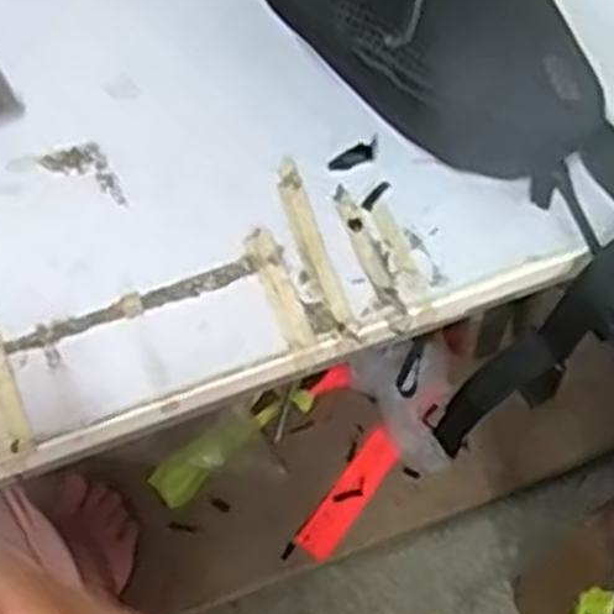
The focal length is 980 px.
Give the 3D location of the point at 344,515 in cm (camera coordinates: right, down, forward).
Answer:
(3.9, 21.7, 100.0)

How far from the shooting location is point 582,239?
19.65 inches

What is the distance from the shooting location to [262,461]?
3.339 feet

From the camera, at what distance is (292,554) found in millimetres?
990

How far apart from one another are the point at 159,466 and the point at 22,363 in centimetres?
55.0

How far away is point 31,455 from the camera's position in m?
0.47

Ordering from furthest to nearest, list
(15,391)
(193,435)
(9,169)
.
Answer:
1. (193,435)
2. (9,169)
3. (15,391)

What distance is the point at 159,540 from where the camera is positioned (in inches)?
40.03

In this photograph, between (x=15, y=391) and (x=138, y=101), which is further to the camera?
(x=138, y=101)

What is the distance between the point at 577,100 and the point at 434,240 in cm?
9.4

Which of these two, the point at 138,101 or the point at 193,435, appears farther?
the point at 193,435

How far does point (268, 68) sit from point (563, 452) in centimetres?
60.9

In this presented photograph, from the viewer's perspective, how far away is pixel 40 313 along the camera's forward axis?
49.4 cm

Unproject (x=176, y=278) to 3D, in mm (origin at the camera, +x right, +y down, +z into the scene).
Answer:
(-65, -12, 501)

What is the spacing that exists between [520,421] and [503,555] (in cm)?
24.1

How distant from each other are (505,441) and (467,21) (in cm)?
59.0

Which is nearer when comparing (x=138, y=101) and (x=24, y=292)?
(x=24, y=292)

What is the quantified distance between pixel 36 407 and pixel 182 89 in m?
0.19

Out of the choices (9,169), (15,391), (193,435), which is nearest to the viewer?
(15,391)

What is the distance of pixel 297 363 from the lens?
0.49 meters

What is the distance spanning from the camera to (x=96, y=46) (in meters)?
0.57

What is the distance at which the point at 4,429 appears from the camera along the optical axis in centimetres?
46.9

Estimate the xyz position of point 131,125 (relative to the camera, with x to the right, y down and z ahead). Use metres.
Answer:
(-0.091, -0.092, 0.545)
